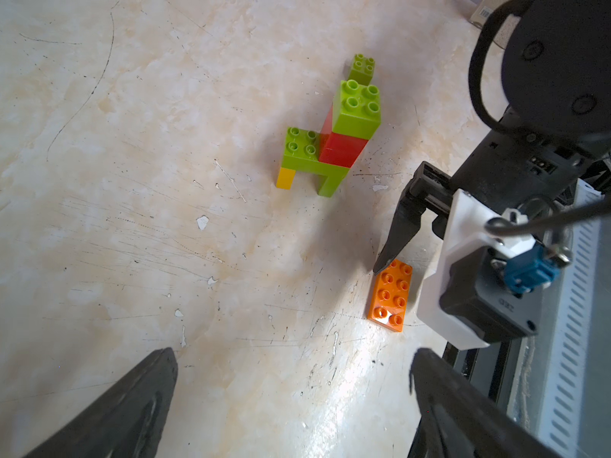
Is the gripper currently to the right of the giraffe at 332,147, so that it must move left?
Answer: No
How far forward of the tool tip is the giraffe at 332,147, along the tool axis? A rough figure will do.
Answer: Still 15 centimetres.
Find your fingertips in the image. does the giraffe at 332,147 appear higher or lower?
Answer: In the image, the giraffe at 332,147 appears higher than the fingertips.
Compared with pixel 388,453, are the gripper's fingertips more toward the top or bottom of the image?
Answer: The gripper's fingertips are nearer the top of the image than pixel 388,453.
